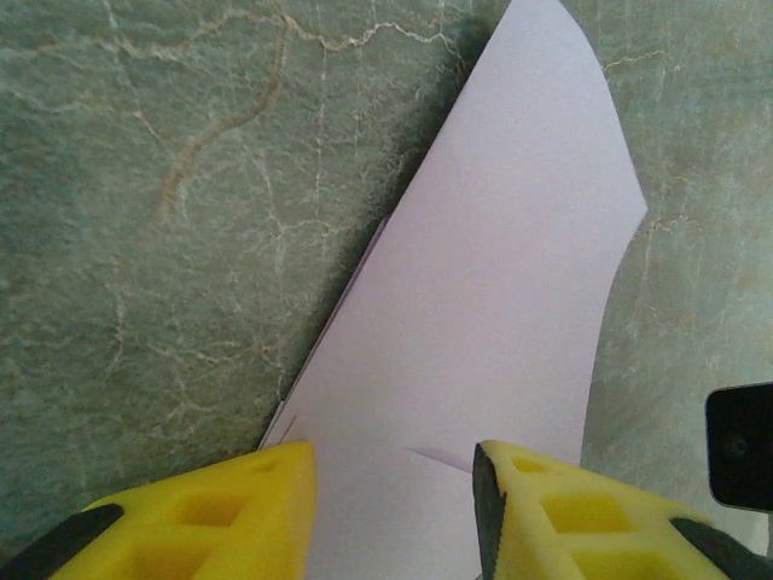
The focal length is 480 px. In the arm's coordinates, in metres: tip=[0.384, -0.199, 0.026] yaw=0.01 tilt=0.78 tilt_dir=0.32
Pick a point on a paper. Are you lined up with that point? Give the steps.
Paper: at (509, 277)
Spot straight below the gripper: (352, 445)
Gap right in the picture ≈ 0.054 m
Gap up in the picture ≈ 0.028 m
Picture right, in the arm's axes = (cos(yaw), sin(yaw)) = (cos(0.01), sin(0.01)) = (1.000, 0.010)
Picture up, in the arm's axes = (-sin(yaw), cos(yaw)) = (-0.010, 1.000)
Move = gap right × picture right + gap up × picture up = 0.054 × (1.000, 0.010) + 0.028 × (-0.010, 1.000) = (0.054, 0.029) m
Target = tip + move = (0.384, -0.199) + (0.054, 0.029) = (0.438, -0.170) m
Distance to move = √(0.054² + 0.029²) = 0.061 m
Lined up (within 0.02 m)? 0.061 ≥ 0.02, so no
